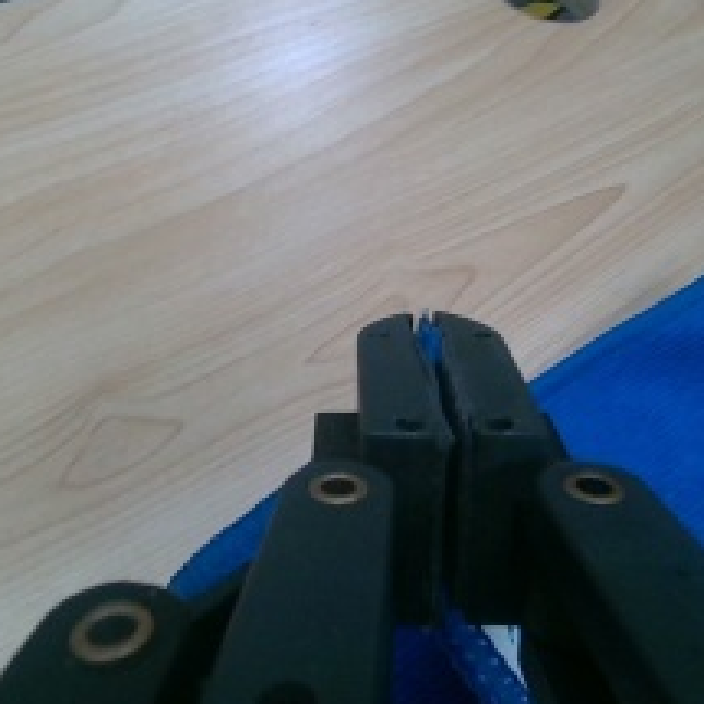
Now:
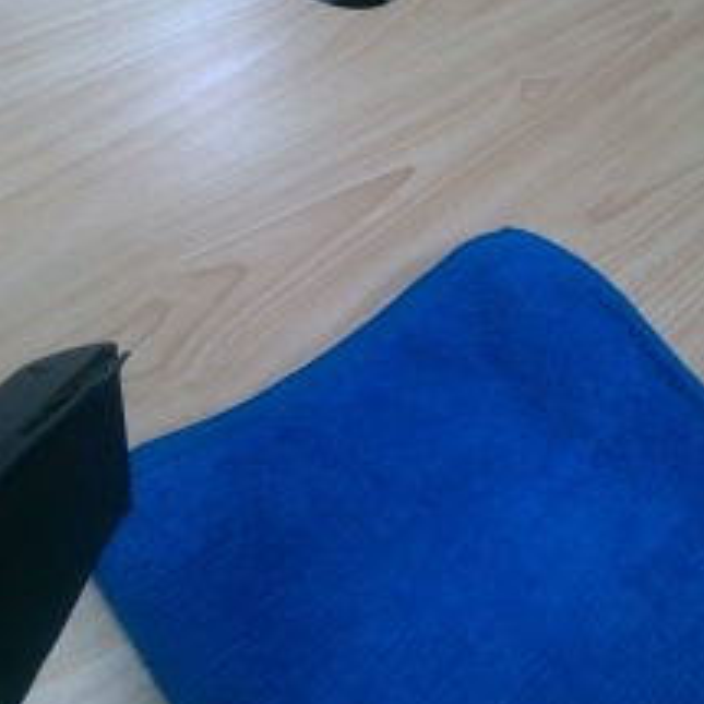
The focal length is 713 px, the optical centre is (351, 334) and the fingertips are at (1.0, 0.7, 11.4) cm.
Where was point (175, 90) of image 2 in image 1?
[396, 91]
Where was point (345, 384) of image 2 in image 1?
[591, 386]
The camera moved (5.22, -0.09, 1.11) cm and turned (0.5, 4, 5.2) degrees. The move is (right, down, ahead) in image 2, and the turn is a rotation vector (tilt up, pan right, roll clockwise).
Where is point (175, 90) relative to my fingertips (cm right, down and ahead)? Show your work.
In image 1: (396, 91)
Lens distortion: small
Without the rotation = (396, 91) rotated by (-0.5, -4, -5.2) degrees = (324, 97)
Parallax in x = 324 - 175 = 149 px
Pixels from centre = 324 - 351 = -27 px
Depth = (focal length · move right - pixels from centre · move ahead) / parallax = (713 · 5.22 - (-27) · 1.11) / 149 = (3721.86 - (-29.97)) / 149 = 3751.83 / 149 = 25.2 cm
Right of the camera = (x - centre x) · depth / focal length = (175 - 351) · 25.2 / 713 = -6.2 cm
Down from the camera = (y - centre y) · depth / focal length = (90 - 334) · 25.2 / 713 = -8.6 cm
Offset = (right, down, depth) - fingertips = (-6.2, -8.6, 25.2) - (1.0, 0.7, 11.4) = (-7.2, -9.3, 13.8) cm
Between the fingers? no
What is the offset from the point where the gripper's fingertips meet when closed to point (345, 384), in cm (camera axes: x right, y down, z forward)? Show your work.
In image 1: (591, 386)
Lens distortion: small
Without the rotation = (591, 386) rotated by (-0.5, -4, -5.2) degrees = (541, 372)
Parallax in x = 541 - 345 = 196 px
Pixels from centre = 541 - 351 = 190 px
Depth = (focal length · move right - pixels from centre · move ahead) / parallax = (713 · 5.22 - 190 · 1.11) / 196 = (3721.86 - 210.9) / 196 = 3510.96 / 196 = 17.9 cm
Right of the camera = (x - centre x) · depth / focal length = (345 - 351) · 17.9 / 713 = -0.2 cm
Down from the camera = (y - centre y) · depth / focal length = (384 - 334) · 17.9 / 713 = 1.3 cm
Offset = (right, down, depth) - fingertips = (-0.2, 1.3, 17.9) - (1.0, 0.7, 11.4) = (-1.2, 0.6, 6.5) cm
Between the fingers? no
